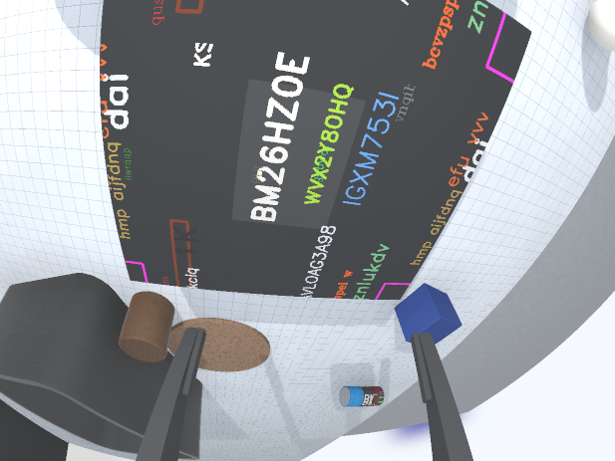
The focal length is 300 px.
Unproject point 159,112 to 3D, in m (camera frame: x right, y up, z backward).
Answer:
(-0.045, 0.036, -0.079)

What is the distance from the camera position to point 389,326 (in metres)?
0.24

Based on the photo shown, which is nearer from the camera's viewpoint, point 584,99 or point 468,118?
point 468,118

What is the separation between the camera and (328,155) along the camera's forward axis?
3.79 inches

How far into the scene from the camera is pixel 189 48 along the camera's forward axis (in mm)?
69

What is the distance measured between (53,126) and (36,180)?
40 millimetres

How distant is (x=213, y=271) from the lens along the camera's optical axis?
12.4cm

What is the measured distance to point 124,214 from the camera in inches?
3.95

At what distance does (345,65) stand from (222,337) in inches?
8.23

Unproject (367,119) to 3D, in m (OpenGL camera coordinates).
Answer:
(0.019, 0.035, -0.089)

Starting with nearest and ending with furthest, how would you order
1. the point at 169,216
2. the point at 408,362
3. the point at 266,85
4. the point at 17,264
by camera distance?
the point at 266,85
the point at 169,216
the point at 17,264
the point at 408,362

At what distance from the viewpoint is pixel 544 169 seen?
15.4 cm

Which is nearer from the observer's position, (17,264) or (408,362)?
(17,264)

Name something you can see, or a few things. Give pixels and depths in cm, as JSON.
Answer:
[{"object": "cylinder", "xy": [148, 327], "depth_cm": 16.4}, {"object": "box", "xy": [296, 133], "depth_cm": 9.0}, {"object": "coaster", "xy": [225, 344], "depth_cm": 22.7}, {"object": "bin", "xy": [81, 363], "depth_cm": 12.9}, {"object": "cube", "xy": [428, 314], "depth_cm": 19.4}, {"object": "battery", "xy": [361, 396], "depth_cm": 30.9}]

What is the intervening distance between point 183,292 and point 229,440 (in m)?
0.49

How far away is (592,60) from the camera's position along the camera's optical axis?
10.3 centimetres

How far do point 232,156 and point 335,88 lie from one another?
0.127ft

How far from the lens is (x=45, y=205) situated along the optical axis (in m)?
0.13
